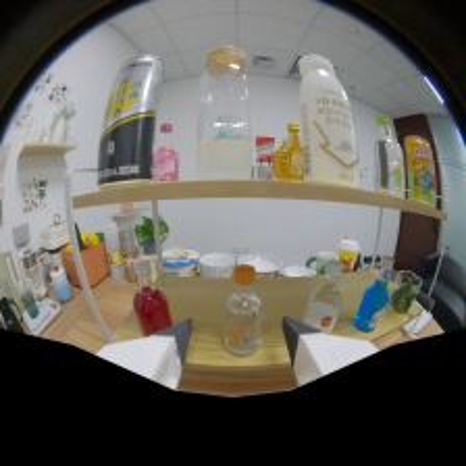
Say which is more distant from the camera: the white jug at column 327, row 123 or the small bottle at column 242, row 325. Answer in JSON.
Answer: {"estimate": "small bottle"}
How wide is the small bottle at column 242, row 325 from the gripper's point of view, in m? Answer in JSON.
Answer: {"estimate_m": 0.032}
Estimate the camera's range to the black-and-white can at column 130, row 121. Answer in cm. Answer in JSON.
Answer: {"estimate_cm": 10.8}
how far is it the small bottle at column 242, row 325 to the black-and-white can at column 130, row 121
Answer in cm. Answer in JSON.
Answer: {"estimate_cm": 20.0}
